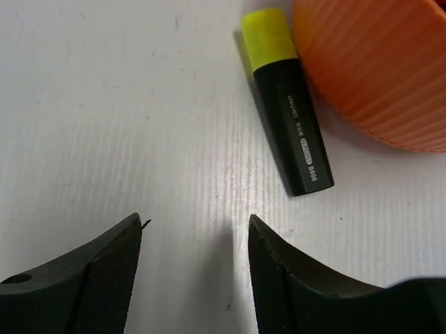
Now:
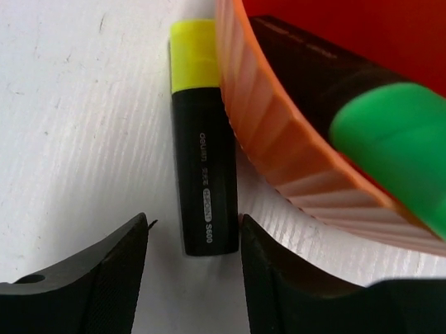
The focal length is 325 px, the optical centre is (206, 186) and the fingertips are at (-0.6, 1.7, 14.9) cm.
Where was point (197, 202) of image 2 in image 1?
[297, 150]
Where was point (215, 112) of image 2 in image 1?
[291, 79]
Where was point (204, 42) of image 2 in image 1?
[272, 26]
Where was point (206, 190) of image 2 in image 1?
[303, 139]
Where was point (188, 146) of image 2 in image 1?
[279, 107]
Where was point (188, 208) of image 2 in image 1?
[289, 157]
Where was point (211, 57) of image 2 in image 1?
[281, 36]
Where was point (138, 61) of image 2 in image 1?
[213, 50]
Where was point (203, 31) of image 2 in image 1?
[270, 17]
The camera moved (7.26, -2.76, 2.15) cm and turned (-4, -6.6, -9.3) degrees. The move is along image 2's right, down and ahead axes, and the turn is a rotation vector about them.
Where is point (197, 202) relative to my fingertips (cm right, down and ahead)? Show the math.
Match in image 1: (297, 150)
Lens distortion: small
With the camera's turn undone = (297, 150) rotated by (4, 6.6, 9.3) degrees = (347, 144)
Shift in x = 347 − 197 = 150 px
Pixels from centre = 347 − 206 = 141 px
Depth = (focal length × move right − pixels from centre × move ahead) / shift = (325 × 7.26 − 141 × 2.15) / 150 = (2359.5 − 303.15) / 150 = 2056.35 / 150 = 13.7 cm
Right of the camera = (x − centre x) × depth / focal length = (197 − 206) × 13.7 / 325 = -0.4 cm
Down from the camera = (y − centre y) × depth / focal length = (202 − 186) × 13.7 / 325 = 0.7 cm
From the fingertips = (right, down, depth) − fingertips = (-0.4, 0.7, 13.7) − (-0.6, 1.7, 14.9) = (0.2, -1.0, -1.2) cm
Is that point where the fingertips would close? maybe
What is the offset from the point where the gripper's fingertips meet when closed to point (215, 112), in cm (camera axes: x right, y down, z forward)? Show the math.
Match in image 1: (291, 79)
Lens distortion: small
With the camera's turn undone = (291, 79) rotated by (4, 6.6, 9.3) degrees = (355, 68)
Shift in x = 355 − 215 = 140 px
Pixels from centre = 355 − 206 = 149 px
Depth = (focal length × move right − pixels from centre × move ahead) / shift = (325 × 7.26 − 149 × 2.15) / 140 = (2359.5 − 320.35) / 140 = 2039.15 / 140 = 14.6 cm
Right of the camera = (x − centre x) × depth / focal length = (215 − 206) × 14.6 / 325 = 0.4 cm
Down from the camera = (y − centre y) × depth / focal length = (112 − 186) × 14.6 / 325 = -3.3 cm
From the fingertips = (right, down, depth) − fingertips = (0.4, -3.3, 14.6) − (-0.6, 1.7, 14.9) = (1.0, -5.0, -0.3) cm
Is that point where the fingertips would close? no
